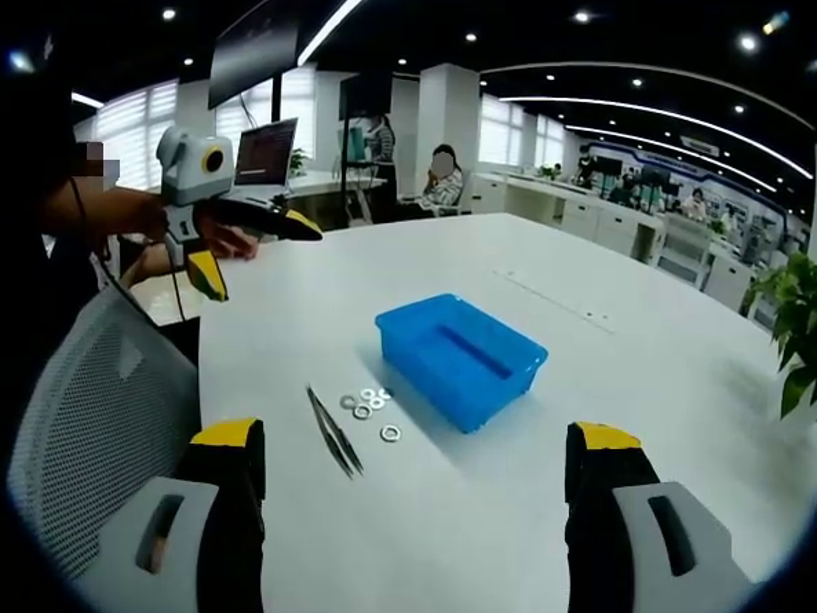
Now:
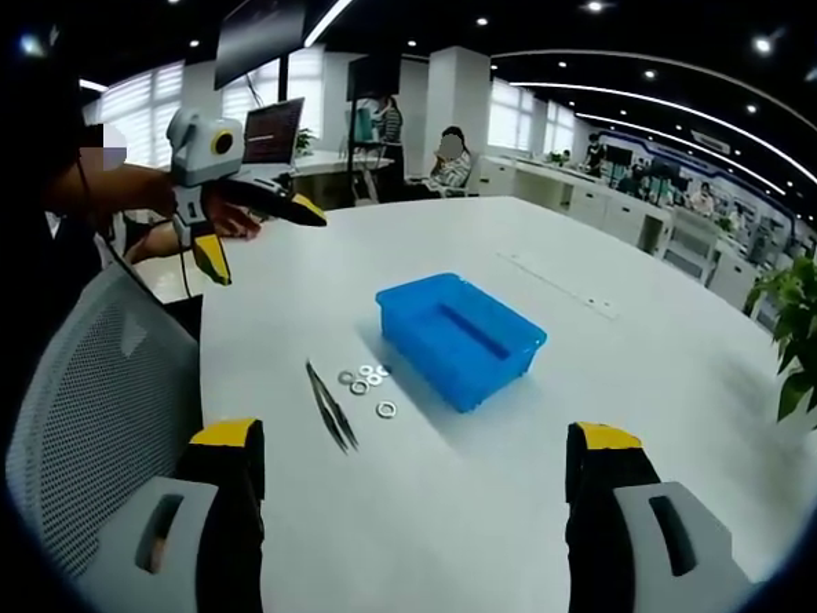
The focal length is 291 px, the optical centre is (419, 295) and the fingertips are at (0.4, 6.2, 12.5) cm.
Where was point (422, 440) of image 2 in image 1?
[426, 462]
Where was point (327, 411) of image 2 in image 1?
[330, 436]
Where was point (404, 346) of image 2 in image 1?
[405, 368]
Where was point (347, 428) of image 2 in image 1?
[351, 453]
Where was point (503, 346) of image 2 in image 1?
[505, 365]
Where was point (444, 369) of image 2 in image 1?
[446, 391]
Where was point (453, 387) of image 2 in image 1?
[457, 409]
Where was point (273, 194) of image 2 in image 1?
[266, 211]
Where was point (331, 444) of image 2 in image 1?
[335, 469]
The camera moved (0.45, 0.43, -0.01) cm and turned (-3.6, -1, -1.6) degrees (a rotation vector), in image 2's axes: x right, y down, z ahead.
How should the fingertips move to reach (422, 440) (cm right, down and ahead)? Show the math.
Same point in image 1: (426, 462)
Lens distortion: too large to triangulate
Depth by eye ≈ 23.6 cm
Right of the camera ≈ 0.2 cm
Down from the camera ≈ 12.9 cm
From the fingertips = (right, down, depth) - fingertips = (0.2, 12.9, 23.6) - (0.4, 6.2, 12.5) = (-0.2, 6.7, 11.1) cm
Between the fingers? no
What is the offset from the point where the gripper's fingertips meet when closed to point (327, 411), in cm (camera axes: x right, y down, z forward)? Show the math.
Same point in image 1: (330, 436)
Lens distortion: too large to triangulate
Depth by eye ≈ 25.2 cm
Right of the camera ≈ -8.8 cm
Down from the camera ≈ 11.0 cm
From the fingertips = (right, down, depth) - fingertips = (-8.8, 11.0, 25.2) - (0.4, 6.2, 12.5) = (-9.2, 4.8, 12.7) cm
Between the fingers? no
